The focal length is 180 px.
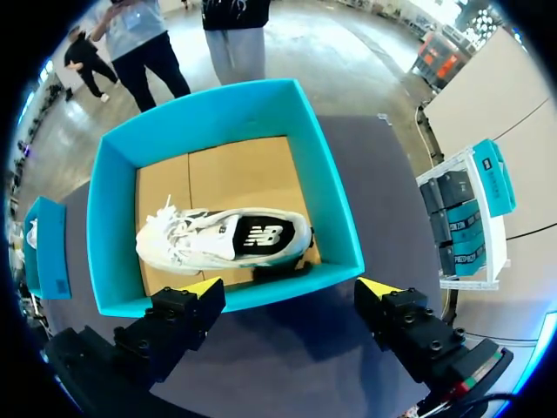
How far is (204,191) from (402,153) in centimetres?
49.3

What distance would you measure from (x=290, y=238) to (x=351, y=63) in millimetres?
2646

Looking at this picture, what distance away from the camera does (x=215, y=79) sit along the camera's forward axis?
4.367ft

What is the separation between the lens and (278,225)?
20.5 cm

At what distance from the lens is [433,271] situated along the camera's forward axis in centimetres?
34.9

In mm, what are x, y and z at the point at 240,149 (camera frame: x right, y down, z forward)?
(-100, -130, 342)

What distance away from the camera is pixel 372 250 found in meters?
0.34

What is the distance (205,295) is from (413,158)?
1.93 meters

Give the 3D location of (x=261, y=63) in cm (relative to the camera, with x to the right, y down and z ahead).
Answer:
(-17.5, -90.8, 81.6)

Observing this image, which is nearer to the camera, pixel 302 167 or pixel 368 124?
pixel 302 167

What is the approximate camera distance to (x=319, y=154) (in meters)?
0.23

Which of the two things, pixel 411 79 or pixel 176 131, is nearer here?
pixel 176 131

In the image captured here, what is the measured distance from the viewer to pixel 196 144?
1.025 feet

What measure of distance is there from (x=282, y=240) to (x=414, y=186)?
39.5 cm

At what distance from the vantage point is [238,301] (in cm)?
16.4

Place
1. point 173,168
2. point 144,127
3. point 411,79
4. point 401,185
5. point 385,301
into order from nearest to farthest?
point 385,301 < point 144,127 < point 173,168 < point 401,185 < point 411,79

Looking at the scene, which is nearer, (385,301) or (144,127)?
(385,301)

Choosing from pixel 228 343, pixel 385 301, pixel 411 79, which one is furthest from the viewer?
pixel 411 79

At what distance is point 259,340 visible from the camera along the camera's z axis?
10.66 inches

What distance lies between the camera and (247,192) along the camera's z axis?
326 mm

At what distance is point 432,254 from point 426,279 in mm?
67

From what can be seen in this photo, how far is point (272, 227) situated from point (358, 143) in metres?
0.32

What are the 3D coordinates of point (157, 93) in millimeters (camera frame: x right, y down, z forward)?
(-1367, -1241, 1201)
